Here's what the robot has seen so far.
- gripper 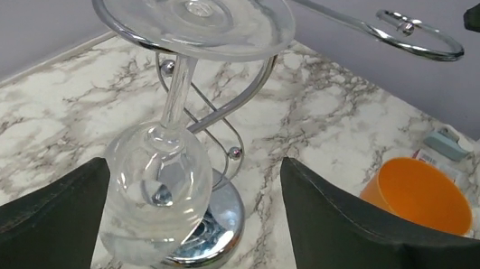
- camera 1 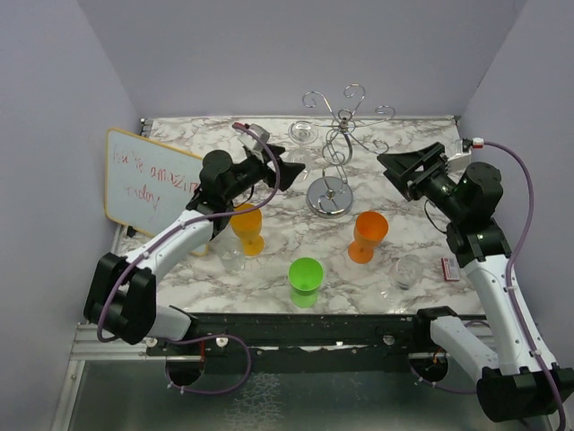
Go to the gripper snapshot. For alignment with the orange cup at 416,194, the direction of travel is right.
